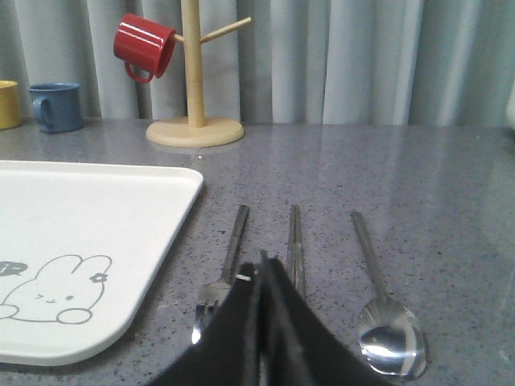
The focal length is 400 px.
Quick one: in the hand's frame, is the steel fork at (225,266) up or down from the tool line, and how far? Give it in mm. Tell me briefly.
It's 84 mm down in the gripper's frame.

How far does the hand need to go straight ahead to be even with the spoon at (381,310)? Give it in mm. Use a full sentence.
The approach-axis offset between the TCP and the spoon at (381,310) is 108 mm.

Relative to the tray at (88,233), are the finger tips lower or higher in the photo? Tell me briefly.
In the photo, the finger tips appear lower than the tray at (88,233).

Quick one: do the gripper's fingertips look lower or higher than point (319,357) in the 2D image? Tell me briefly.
The gripper's fingertips are higher in the 2D image.

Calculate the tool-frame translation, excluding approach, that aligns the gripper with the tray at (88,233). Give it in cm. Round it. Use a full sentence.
Move the gripper 14 cm to the left and 8 cm down.

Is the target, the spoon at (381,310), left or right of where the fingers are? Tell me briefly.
Measured against the claw, the spoon at (381,310) lies right.

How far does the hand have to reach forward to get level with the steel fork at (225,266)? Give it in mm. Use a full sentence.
The approach depth from the fingertips to the steel fork at (225,266) is about 146 mm.

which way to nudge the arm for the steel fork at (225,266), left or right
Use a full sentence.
With respect to the fingers, the steel fork at (225,266) is located on the left.

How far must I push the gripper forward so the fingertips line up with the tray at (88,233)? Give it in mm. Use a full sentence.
Moving straight along its axis, the tool tip reaches the level of the tray at (88,233) after 197 mm.

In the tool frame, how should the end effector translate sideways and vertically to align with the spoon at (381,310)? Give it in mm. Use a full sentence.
Move the gripper 75 mm to the right and 90 mm down.

